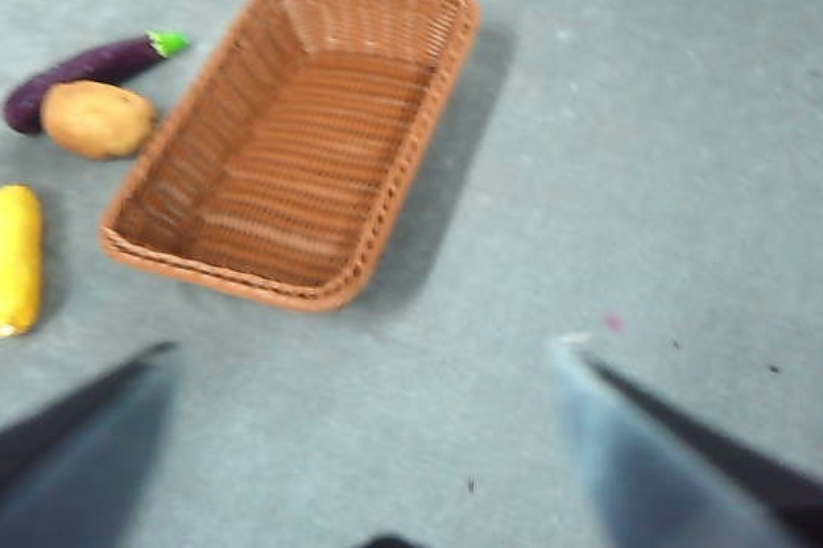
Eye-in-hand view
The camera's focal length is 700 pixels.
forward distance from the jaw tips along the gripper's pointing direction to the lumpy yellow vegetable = 340 mm.
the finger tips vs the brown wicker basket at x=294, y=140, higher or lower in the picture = Lower.
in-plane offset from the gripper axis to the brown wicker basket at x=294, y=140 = 67 mm to the left / 68 mm down.
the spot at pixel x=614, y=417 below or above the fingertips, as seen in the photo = Below.
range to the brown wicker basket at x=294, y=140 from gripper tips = 437 mm.
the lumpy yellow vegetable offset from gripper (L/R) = 262 mm to the left.
